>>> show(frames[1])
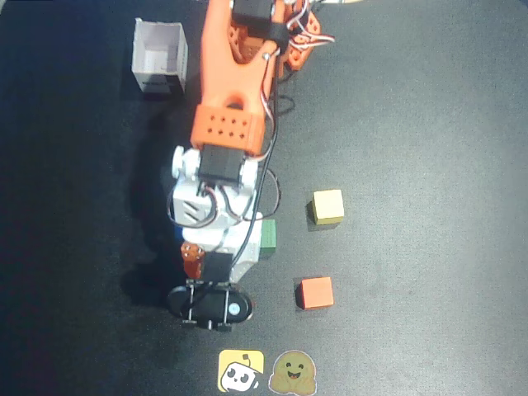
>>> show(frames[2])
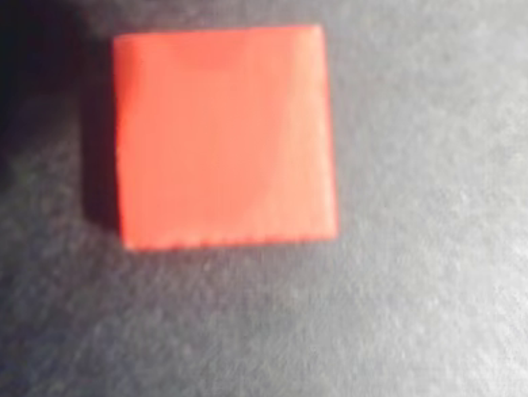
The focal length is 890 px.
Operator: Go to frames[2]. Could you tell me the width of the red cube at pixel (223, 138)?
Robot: 0.031m
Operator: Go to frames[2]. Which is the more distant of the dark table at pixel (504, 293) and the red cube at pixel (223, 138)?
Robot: the dark table
